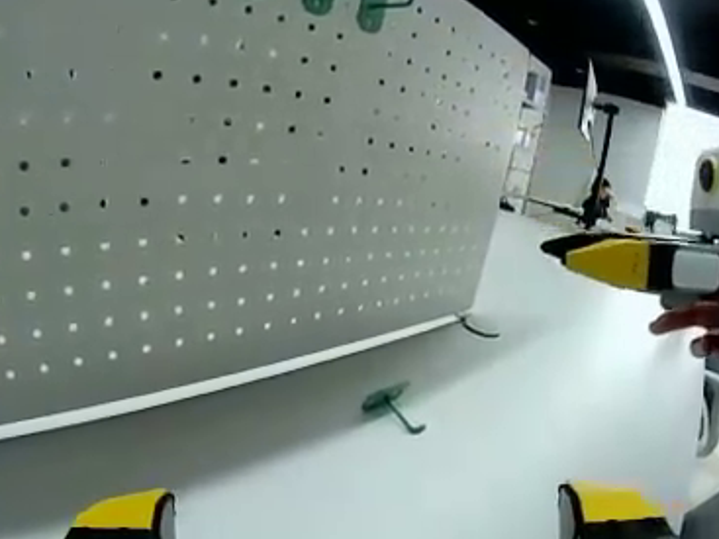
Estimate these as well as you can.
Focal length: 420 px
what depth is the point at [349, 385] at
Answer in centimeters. about 36 centimeters
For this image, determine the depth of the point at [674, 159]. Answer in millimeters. about 4051 millimeters
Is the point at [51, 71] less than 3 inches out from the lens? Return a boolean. false
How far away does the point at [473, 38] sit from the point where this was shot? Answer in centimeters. about 37 centimeters
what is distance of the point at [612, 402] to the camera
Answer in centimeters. about 39 centimeters
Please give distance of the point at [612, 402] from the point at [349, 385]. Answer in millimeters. about 303 millimeters
